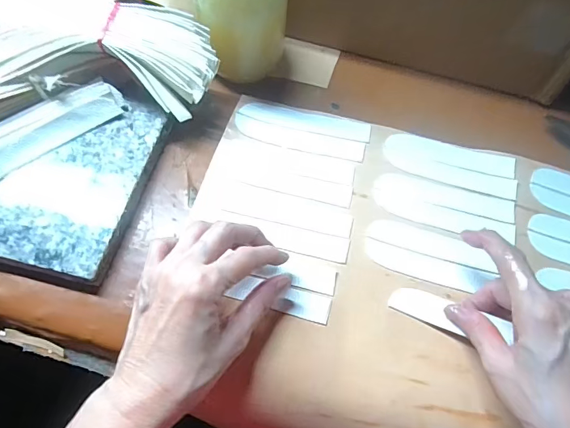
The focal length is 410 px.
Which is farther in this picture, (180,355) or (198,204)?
(198,204)

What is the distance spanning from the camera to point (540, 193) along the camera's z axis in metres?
0.37

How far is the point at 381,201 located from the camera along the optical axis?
0.36 meters

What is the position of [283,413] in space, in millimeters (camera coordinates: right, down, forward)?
(-1, 144, 296)

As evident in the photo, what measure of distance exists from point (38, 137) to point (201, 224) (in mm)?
174

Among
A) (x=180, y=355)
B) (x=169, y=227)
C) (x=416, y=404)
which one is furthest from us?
(x=169, y=227)

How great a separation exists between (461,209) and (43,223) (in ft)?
1.14

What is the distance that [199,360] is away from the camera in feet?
0.78

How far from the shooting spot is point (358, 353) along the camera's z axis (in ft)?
0.99

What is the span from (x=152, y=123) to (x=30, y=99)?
0.10m

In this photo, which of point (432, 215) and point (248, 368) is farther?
point (432, 215)

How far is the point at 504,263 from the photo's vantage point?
0.27 meters

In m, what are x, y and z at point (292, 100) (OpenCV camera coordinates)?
(0.008, -0.113, 0.407)

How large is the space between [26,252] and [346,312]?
0.25m

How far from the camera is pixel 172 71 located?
34.1 cm

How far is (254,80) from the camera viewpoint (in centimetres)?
41.0

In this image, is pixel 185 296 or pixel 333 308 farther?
pixel 333 308

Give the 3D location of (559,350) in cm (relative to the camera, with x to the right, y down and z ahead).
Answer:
(15.3, 7.6, 22.8)

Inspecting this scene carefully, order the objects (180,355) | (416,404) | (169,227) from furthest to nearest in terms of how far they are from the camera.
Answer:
(169,227)
(416,404)
(180,355)

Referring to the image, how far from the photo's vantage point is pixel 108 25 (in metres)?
0.34

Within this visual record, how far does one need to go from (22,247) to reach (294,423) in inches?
9.48

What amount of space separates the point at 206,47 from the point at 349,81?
0.15 metres

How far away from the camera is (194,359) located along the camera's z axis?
238mm
